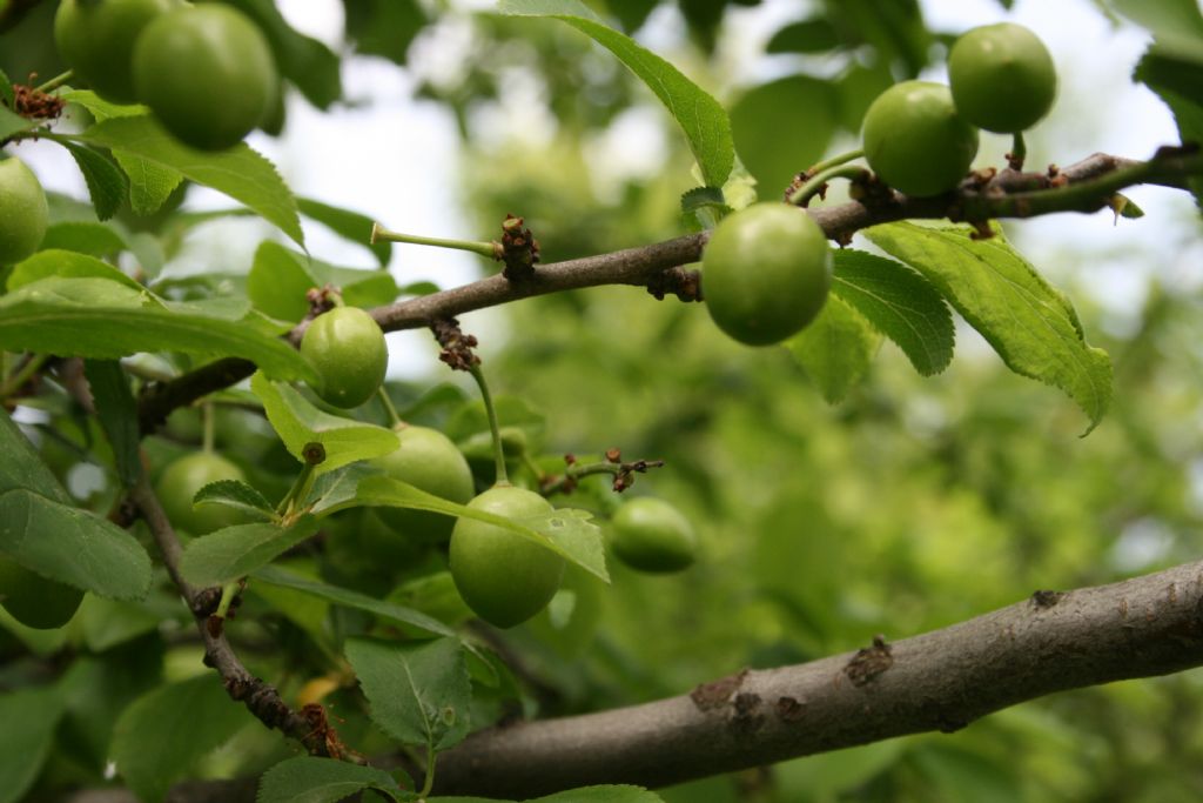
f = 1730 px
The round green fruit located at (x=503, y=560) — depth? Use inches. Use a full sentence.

The round green fruit located at (x=503, y=560) lies at roughly 11.9 inches from the camera.

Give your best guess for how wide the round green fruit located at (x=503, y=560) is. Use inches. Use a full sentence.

To grasp the round green fruit located at (x=503, y=560), the gripper must open about 0.8 inches.

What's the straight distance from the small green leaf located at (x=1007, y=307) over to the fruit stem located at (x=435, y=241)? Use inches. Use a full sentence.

The distance from the small green leaf located at (x=1007, y=307) to the fruit stem located at (x=435, y=241) is 4.1 inches.

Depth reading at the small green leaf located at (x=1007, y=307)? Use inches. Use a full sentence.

The small green leaf located at (x=1007, y=307) has a depth from the camera of 12.2 inches.

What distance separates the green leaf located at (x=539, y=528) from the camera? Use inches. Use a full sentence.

Measured from the camera, the green leaf located at (x=539, y=528) is 11.4 inches away.

